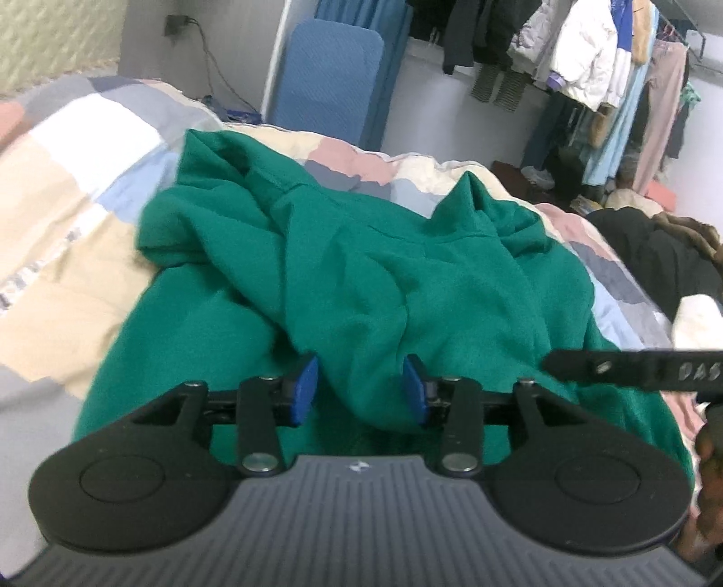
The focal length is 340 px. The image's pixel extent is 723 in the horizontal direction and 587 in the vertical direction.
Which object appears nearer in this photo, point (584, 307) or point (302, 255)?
point (302, 255)

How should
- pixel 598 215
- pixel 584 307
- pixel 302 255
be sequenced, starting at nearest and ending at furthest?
pixel 302 255, pixel 584 307, pixel 598 215

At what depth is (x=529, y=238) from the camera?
1.368 ft

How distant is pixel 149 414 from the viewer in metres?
0.074

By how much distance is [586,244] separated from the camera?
0.614 m

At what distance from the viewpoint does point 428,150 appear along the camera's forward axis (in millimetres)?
2258

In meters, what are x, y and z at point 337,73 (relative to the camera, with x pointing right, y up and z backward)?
(-0.093, 0.831, -1.136)

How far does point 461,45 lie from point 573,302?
121.9cm

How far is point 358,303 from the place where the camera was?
20.6 cm

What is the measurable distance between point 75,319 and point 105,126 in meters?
0.344

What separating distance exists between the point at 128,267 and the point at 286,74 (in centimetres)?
116.4

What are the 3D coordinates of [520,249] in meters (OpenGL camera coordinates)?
(0.213, 0.047, -0.414)

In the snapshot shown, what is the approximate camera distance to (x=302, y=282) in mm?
233

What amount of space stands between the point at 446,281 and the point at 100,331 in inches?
10.70

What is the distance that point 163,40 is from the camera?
85.6cm

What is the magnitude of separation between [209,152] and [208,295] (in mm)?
209

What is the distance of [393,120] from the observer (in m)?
2.117

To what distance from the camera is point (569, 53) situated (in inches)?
36.41

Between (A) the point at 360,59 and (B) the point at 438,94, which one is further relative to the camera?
(B) the point at 438,94

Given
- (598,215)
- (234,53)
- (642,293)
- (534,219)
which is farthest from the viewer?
(234,53)

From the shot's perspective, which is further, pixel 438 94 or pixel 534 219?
pixel 438 94

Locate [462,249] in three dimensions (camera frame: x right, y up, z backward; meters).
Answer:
(0.100, 0.035, -0.323)

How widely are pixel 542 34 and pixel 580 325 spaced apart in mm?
1610
